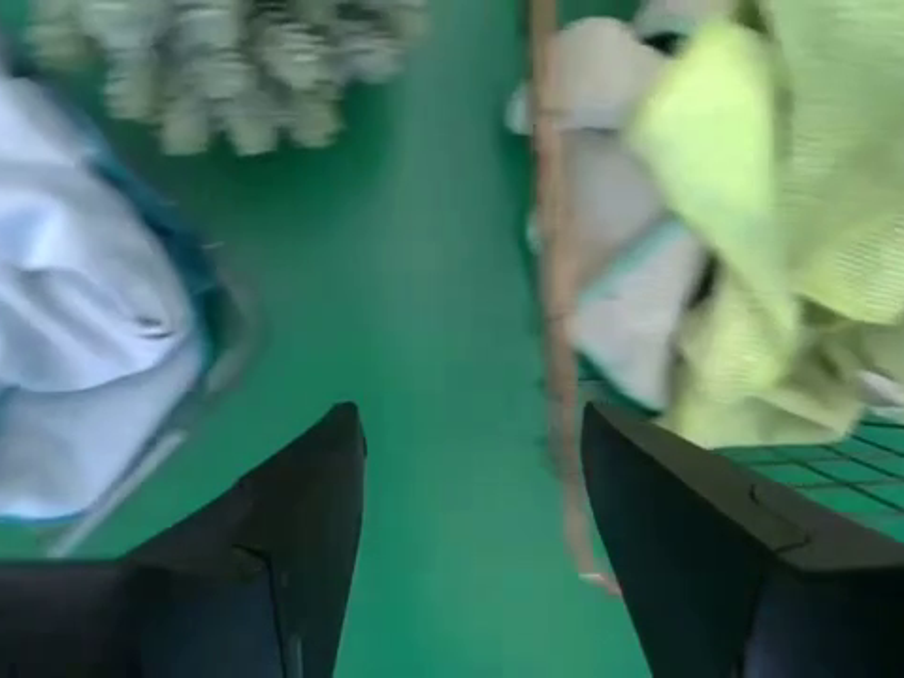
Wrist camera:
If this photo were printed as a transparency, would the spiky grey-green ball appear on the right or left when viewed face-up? left
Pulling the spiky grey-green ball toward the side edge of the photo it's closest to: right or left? left
